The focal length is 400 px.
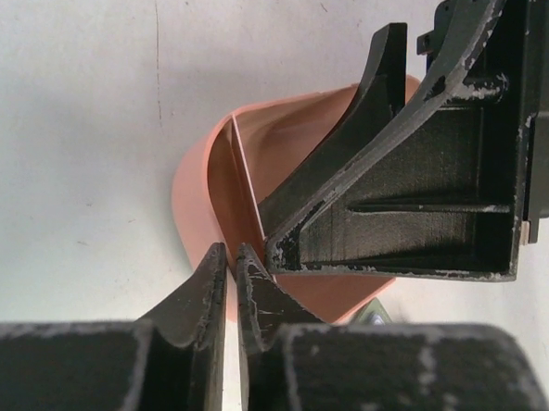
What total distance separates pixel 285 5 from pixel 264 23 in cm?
2.3

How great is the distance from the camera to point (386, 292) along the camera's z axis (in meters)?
0.283

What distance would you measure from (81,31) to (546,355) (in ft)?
1.678

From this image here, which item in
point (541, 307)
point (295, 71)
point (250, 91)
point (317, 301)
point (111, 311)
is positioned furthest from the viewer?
point (541, 307)

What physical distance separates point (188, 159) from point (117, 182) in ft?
0.118

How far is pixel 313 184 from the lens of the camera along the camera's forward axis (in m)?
0.192

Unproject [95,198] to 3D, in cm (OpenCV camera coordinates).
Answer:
(-7.8, -0.3, 16.5)

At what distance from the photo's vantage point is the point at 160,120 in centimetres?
18.8

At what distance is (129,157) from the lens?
0.578 ft

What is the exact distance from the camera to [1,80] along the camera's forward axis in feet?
0.479

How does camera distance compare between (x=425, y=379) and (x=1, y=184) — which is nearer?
(x=425, y=379)

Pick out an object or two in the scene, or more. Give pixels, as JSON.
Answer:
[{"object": "card holder", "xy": [371, 312]}]

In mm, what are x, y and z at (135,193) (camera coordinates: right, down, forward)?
(-64, -5, 177)

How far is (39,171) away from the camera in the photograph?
0.499ft

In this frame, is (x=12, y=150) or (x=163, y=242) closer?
(x=12, y=150)

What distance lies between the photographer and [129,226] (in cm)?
17.4

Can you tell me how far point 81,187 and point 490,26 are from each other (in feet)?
0.517

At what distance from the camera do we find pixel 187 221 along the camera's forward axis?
0.539ft
